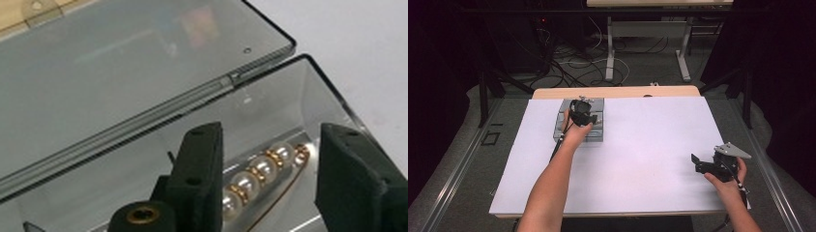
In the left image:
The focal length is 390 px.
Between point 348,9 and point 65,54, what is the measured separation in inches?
6.00

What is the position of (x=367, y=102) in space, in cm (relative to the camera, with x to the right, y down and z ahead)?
(7.7, -0.6, 17.5)

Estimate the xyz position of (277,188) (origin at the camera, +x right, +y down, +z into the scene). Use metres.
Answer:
(0.031, 0.031, 0.160)

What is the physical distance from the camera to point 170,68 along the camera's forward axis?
0.200 metres

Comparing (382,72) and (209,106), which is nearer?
(209,106)

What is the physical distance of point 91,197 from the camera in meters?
0.158

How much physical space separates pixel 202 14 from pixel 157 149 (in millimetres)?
94

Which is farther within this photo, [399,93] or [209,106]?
[399,93]

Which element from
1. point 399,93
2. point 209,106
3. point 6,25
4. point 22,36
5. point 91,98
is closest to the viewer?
point 209,106

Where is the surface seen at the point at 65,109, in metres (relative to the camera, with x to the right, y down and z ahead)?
(-0.068, -0.002, 0.199)

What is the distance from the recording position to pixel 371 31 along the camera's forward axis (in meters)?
0.196

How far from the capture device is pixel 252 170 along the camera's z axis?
0.158 metres

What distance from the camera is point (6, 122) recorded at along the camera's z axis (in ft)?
0.659

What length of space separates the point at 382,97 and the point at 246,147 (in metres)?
0.069

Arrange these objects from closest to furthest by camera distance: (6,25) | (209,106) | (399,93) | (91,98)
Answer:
(209,106) < (399,93) < (91,98) < (6,25)

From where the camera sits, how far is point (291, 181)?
0.160 metres

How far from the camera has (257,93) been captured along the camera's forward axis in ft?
0.495

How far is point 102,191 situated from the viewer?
15.8 cm

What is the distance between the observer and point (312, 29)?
201 millimetres

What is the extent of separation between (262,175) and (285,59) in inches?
1.86

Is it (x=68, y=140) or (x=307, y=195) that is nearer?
(x=307, y=195)

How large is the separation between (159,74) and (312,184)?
0.093 meters

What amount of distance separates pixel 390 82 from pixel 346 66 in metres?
0.022
